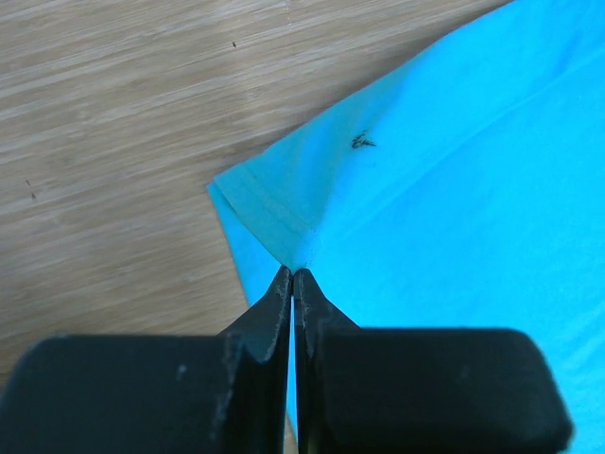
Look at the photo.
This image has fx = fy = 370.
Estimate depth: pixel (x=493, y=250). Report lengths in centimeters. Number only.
25.1
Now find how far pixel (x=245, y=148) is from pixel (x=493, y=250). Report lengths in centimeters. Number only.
17.9
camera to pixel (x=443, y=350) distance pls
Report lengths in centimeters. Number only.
3.4
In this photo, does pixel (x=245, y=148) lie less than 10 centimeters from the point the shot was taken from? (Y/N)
N
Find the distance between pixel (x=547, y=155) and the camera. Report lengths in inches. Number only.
9.4
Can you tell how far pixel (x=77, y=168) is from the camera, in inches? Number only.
8.7
